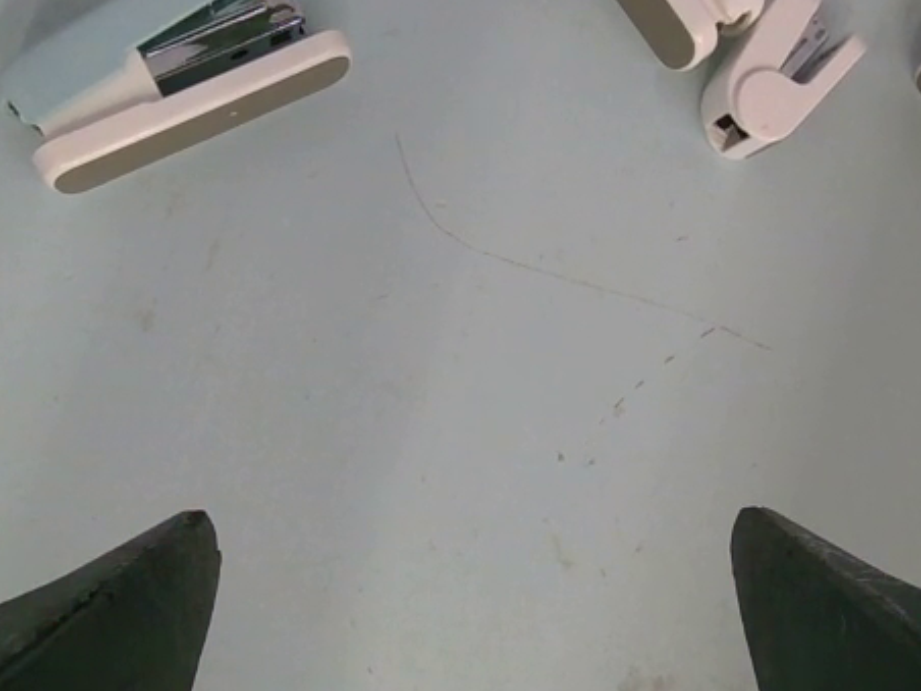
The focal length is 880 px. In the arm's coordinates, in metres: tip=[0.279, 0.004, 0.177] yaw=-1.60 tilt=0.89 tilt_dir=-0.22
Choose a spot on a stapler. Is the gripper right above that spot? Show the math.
Stapler: at (196, 51)
Going straight down, the gripper lands at: (374, 462)
Error right in the image ≈ -0.058 m
Error up in the image ≈ 0.131 m
Image right, in the arm's axes = (cos(yaw), sin(yaw)) = (cos(-1.60), sin(-1.60)) = (-0.029, -1.000)
Image up, in the arm's axes = (-sin(yaw), cos(yaw)) = (1.000, -0.029)
Move = error right · image right + error up · image up = -0.058 · (-0.029, -1.000) + 0.131 · (1.000, -0.029) = (0.133, 0.054) m
Goal = tip + move = (0.279, 0.004) + (0.133, 0.054) = (0.412, 0.058) m
Distance to move = √(0.133² + 0.054²) = 0.144 m
Lined up (within 0.02 m)? 0.144 ≥ 0.02, so no
